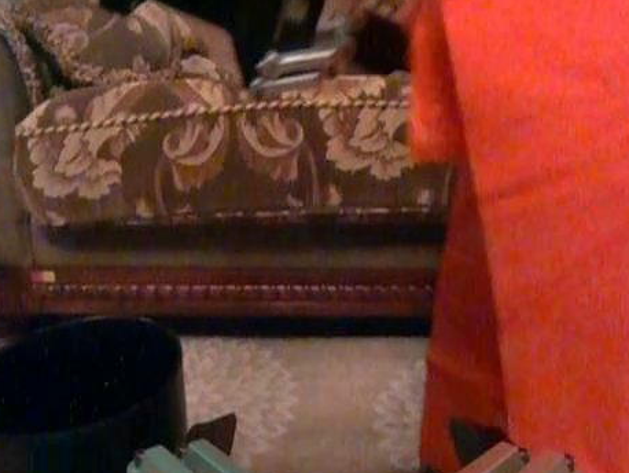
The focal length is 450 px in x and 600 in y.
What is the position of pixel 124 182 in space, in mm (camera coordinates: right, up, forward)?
(-389, 82, 920)

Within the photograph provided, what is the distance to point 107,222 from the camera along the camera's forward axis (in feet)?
3.101

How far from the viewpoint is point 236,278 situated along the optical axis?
104.5 cm

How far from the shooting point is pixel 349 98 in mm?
923

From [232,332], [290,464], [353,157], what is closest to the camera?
[290,464]

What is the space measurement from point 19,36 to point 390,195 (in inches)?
33.21

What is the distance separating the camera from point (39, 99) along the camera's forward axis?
3.362ft

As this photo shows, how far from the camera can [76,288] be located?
1037 millimetres

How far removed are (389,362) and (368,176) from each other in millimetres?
345

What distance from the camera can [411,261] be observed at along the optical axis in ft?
3.430

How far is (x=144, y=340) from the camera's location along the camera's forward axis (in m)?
0.592

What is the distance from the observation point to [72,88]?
1031 millimetres

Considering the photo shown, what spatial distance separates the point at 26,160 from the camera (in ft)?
3.028

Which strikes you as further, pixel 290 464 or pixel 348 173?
pixel 348 173

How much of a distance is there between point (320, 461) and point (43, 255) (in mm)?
744

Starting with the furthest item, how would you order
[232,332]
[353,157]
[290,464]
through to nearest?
[232,332] > [353,157] > [290,464]

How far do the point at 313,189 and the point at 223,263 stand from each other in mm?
277

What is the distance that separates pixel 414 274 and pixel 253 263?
0.378 m

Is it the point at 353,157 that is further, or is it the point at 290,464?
the point at 353,157

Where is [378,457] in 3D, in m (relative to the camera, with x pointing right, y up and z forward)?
(0.115, -0.297, 0.779)

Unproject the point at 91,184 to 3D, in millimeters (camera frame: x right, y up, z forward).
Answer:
(-457, 78, 920)

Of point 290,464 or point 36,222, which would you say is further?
point 36,222

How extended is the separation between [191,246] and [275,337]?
0.890ft
